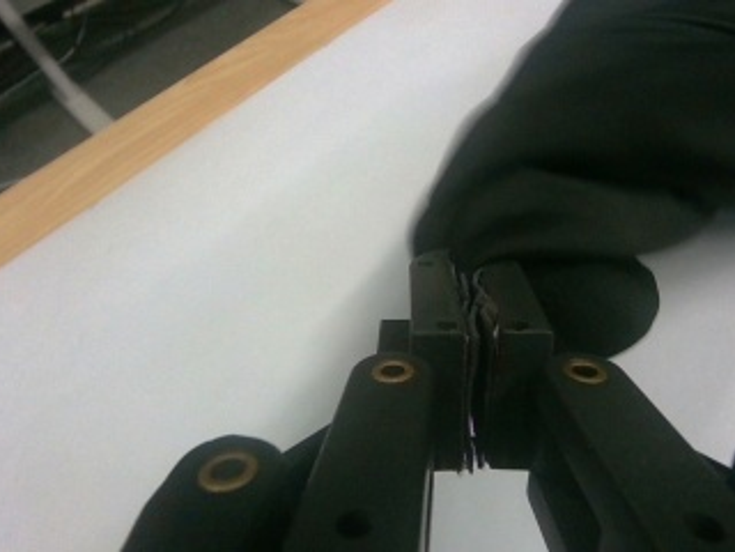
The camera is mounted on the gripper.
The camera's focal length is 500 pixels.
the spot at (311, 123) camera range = 32.9 centimeters
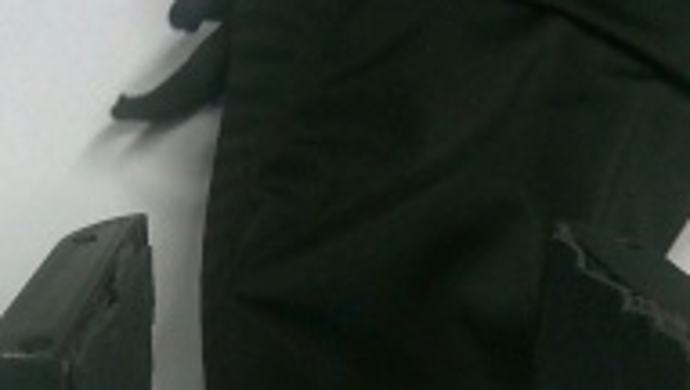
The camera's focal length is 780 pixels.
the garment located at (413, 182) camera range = 19.7 centimeters
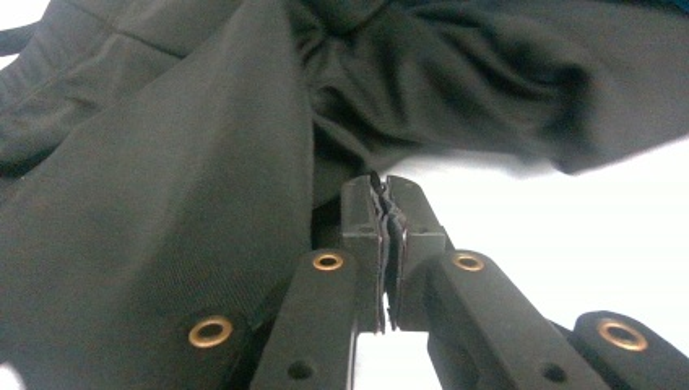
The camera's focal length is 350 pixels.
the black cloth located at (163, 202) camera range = 10.6 centimeters
